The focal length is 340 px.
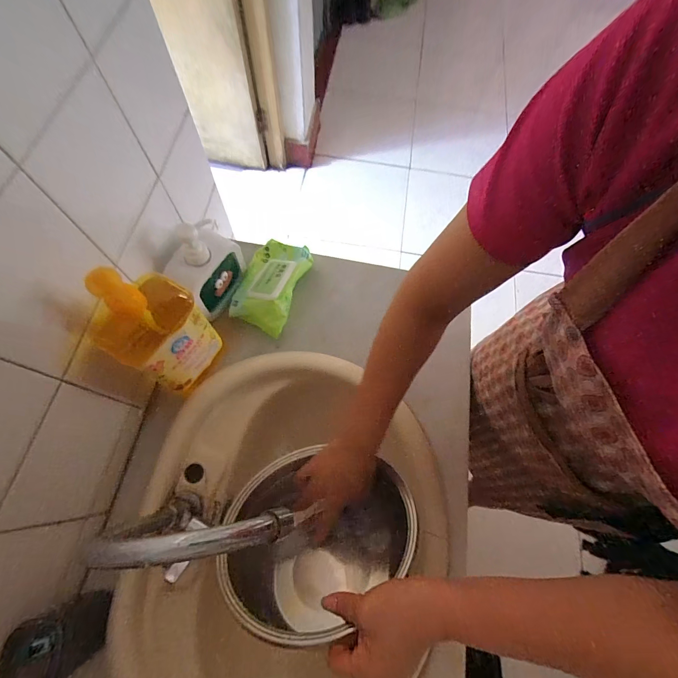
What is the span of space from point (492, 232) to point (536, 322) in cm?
20.8

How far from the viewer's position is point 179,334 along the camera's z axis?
0.428 meters

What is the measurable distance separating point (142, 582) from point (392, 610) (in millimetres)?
368

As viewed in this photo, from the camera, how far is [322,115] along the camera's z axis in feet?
5.617

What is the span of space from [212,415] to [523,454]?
0.477 metres

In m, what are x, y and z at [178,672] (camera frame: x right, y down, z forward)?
(-0.199, 0.413, 0.420)

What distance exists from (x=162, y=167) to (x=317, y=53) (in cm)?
139.4

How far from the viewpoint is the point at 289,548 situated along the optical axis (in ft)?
1.517

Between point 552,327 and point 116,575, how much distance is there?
617mm

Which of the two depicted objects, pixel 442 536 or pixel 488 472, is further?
pixel 488 472

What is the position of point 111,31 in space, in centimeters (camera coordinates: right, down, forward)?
(-26.2, -35.4, 39.0)

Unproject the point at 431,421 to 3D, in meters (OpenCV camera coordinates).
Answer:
(0.154, 0.137, 0.564)

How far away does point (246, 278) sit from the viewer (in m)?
0.600

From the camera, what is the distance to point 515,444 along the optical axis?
1.715 ft

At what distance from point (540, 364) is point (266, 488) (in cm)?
38.8

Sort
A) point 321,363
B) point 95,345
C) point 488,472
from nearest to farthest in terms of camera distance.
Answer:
point 95,345 < point 321,363 < point 488,472

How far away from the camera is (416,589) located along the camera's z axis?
303 millimetres

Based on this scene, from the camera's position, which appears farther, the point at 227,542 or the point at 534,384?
the point at 534,384

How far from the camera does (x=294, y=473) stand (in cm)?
48.7

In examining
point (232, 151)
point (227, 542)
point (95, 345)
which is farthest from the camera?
point (232, 151)

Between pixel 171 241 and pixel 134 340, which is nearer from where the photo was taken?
pixel 134 340

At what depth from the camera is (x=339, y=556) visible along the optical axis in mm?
466

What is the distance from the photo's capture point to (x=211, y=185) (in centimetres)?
65.3
